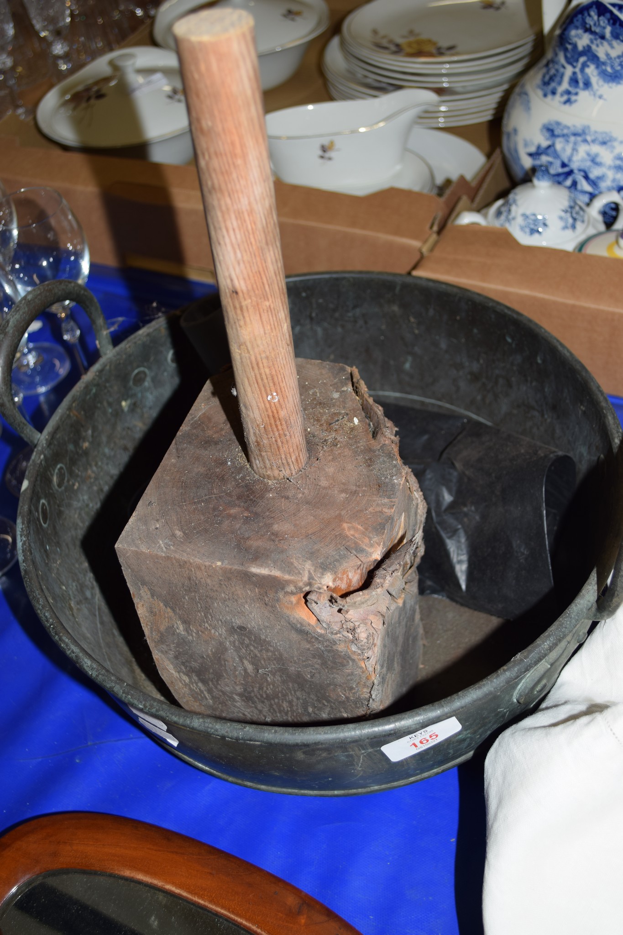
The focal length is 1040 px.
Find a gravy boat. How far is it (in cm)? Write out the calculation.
Location: (345, 139)
Endpoints: (272, 157), (436, 101)
Span in pixels = √((436 - 272)² + (157 - 101)²) = 173 px
Physical span ≈ 18.8 cm
Distance = focal length × physical span / span in pixels = 1040 × 18.8 / 173 = 113.0 cm
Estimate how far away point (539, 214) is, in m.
1.018
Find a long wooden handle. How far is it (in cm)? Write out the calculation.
Location: (244, 230)
Endpoints: (210, 9), (281, 477)
Span in pixels = √((281 - 210)² + (477 - 9)²) = 473 px
Physical span ≈ 27.3 cm
Distance = focal length × physical span / span in pixels = 1040 × 27.3 / 473 = 60.0 cm
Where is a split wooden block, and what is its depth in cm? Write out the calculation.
Location: (282, 562)
Endpoints: (271, 722), (299, 360)
Span in pixels = √((299 - 271)² + (722 - 360)²) = 363 px
Physical span ≈ 24.9 cm
Distance = focal length × physical span / span in pixels = 1040 × 24.9 / 363 = 71.3 cm
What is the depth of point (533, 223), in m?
1.021
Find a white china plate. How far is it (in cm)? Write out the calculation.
Location: (437, 63)
Endpoints: (342, 44), (527, 53)
Span in pixels = √((527 - 342)² + (53 - 44)²) = 185 px
Physical span ≈ 21.3 cm
Distance = focal length × physical span / span in pixels = 1040 × 21.3 / 185 = 119.7 cm
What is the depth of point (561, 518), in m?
0.879
